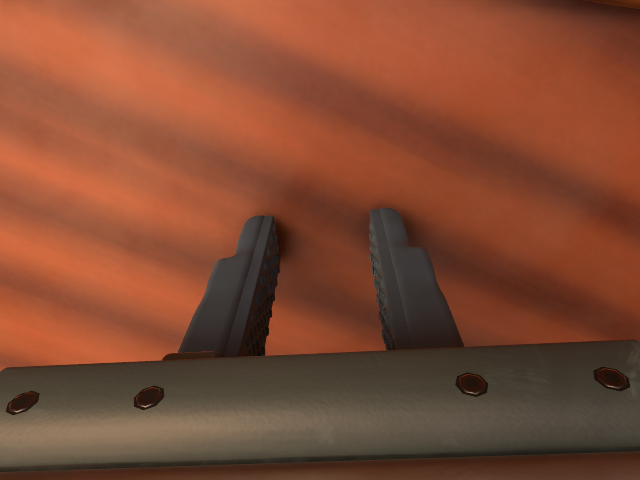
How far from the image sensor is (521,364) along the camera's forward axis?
7.1 cm

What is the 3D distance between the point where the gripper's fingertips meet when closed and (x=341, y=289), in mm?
25

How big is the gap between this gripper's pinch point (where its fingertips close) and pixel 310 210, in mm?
11

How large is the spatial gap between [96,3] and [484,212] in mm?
139

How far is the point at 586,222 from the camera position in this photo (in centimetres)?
16.0

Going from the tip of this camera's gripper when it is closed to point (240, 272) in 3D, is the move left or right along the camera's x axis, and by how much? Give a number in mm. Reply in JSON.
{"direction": "left", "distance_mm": 24}

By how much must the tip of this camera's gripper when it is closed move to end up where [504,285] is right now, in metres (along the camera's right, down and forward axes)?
(0.070, 0.019, 0.009)

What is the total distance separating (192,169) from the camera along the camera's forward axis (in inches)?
6.01

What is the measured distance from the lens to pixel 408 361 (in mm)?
74

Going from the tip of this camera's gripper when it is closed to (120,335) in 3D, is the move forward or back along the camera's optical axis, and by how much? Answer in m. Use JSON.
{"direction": "forward", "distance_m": 0.025}

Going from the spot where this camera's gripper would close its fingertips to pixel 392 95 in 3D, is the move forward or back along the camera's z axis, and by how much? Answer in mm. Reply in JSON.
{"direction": "back", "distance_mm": 24}

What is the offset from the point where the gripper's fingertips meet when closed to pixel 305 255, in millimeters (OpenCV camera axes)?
(-7, 7, 4)

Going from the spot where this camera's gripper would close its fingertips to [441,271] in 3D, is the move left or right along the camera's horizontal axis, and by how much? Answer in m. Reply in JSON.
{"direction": "right", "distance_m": 0.045}

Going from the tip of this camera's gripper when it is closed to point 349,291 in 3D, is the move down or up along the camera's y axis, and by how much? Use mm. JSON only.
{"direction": "down", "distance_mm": 22}

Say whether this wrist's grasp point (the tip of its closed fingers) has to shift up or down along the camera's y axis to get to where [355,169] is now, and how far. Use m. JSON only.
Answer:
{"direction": "up", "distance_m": 0.022}

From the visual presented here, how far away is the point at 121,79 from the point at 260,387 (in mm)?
112

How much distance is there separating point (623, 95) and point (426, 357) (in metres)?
0.12

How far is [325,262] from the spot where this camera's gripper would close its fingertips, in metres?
0.01

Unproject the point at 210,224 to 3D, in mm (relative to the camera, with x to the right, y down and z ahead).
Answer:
(-40, -6, 163)

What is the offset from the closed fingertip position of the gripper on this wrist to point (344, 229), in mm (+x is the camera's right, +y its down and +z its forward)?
(8, -2, -1)
